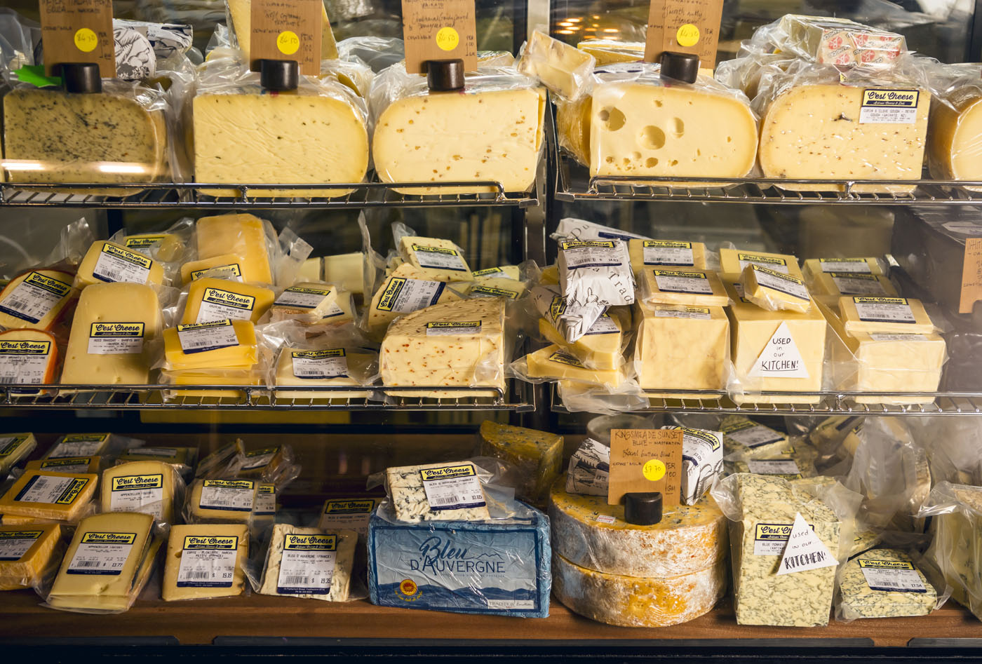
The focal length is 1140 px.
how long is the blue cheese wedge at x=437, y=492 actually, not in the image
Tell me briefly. Approximately 0.11 m.
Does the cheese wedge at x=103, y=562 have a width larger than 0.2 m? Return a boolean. False
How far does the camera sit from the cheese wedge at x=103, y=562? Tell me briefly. Looks like 1.31 m.
